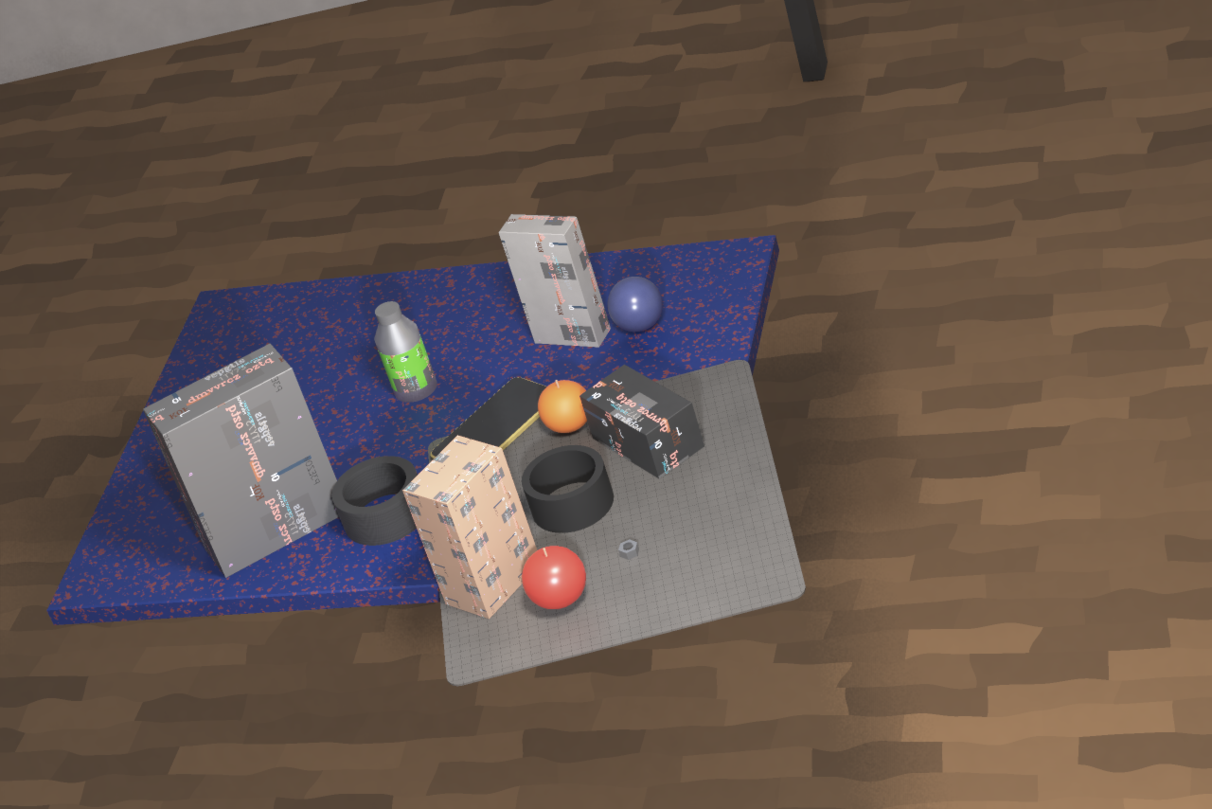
> Find the depth of the bottle located at (403, 354). Roughly is fine. Tell me briefly.
It's roughly 3.2 m from the lens.
> Need depth of the box located at (642, 421) from the camera. Roughly is fine. Tell me briefly.
Close to 3.0 m.
> If I drew a straight line from the box located at (642, 421) to the bottle located at (403, 354), how long would it be? Roughly is fine. Tell me briefly.
0.4 m
> Camera-wise, the spot at pixel (522, 276) or the spot at pixel (602, 242), which is closer? Tell me briefly.
The spot at pixel (522, 276) is nearer the lens.
> Can you tell how far the spot at pixel (300, 612) is from the camera? Roughly is fine. Tell me briefly.
That's 4.0 m.
